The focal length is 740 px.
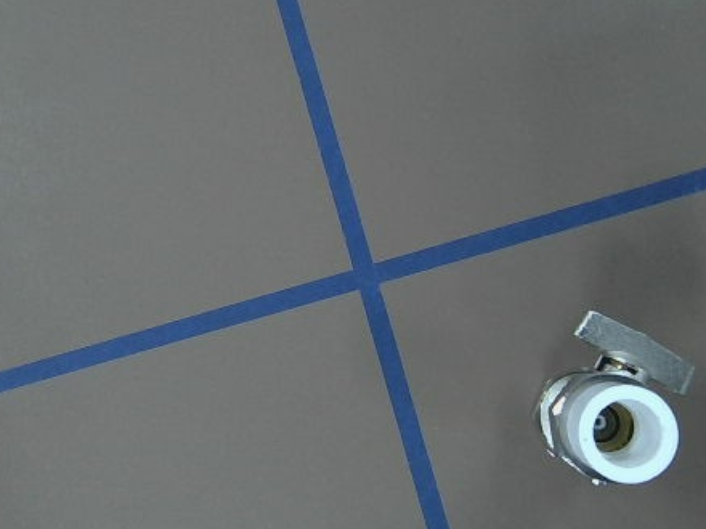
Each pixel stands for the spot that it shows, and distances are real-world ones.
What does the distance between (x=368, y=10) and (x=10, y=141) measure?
0.194 meters

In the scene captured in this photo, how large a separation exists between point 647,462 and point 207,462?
20.2 centimetres

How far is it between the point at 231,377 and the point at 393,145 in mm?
139

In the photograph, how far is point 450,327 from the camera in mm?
358

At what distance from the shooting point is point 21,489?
0.366 meters

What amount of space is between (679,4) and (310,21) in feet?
0.585

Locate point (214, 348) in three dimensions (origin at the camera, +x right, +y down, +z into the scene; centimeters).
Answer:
(-6.8, 4.2, 36.5)

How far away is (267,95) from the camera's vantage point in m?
0.373

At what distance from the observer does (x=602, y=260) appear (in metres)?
0.356

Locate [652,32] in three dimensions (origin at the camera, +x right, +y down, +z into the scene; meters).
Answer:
(0.144, -0.111, 0.363)

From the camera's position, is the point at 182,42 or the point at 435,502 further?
the point at 182,42

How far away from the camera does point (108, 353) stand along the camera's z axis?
0.368 m

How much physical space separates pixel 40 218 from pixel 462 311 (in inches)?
8.54

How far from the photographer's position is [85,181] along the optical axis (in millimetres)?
375

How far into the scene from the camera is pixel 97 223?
0.373 metres

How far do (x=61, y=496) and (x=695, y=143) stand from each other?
352mm

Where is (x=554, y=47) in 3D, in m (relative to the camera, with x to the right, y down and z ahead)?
(0.097, -0.105, 0.366)

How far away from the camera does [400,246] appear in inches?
14.28

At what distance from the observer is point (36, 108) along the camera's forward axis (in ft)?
1.247
